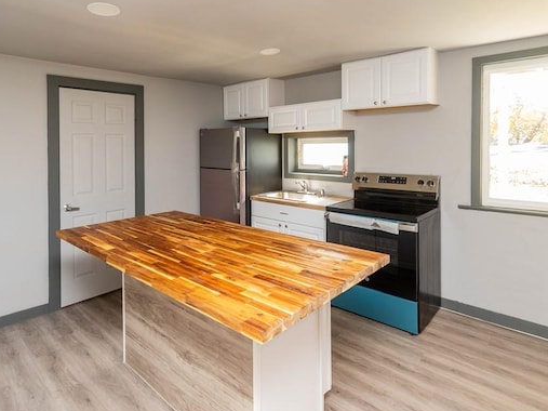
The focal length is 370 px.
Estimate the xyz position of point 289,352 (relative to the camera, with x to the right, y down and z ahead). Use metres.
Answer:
(0.07, 0.68, 1.76)

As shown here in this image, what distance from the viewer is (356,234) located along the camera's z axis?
325 cm

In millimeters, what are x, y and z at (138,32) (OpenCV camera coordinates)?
(-932, -1188, 2472)

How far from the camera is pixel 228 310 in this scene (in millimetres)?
1303

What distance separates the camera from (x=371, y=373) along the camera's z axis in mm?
2490

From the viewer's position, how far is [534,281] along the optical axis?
3.00 m

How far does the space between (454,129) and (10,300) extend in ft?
13.4

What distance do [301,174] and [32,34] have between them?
9.52ft

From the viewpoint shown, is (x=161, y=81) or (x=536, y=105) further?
(x=161, y=81)

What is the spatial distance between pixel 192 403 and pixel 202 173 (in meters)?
2.90

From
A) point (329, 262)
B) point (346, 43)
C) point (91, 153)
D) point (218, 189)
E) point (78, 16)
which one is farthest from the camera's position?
point (218, 189)

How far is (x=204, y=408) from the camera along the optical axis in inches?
74.0

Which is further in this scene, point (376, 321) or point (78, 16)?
point (376, 321)

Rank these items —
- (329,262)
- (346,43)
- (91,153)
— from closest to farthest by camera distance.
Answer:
(329,262)
(346,43)
(91,153)

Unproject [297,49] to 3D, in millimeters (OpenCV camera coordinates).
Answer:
(190, -1269, 2987)

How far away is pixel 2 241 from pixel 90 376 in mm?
1504

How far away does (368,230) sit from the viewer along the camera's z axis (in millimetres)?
3167

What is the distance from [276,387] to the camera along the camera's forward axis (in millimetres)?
1708

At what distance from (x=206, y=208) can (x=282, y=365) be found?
295 centimetres

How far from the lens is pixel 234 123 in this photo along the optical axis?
4.85 meters

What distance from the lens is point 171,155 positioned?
13.8 ft

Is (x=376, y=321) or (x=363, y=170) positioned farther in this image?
(x=363, y=170)

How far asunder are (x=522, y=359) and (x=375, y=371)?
1047 millimetres
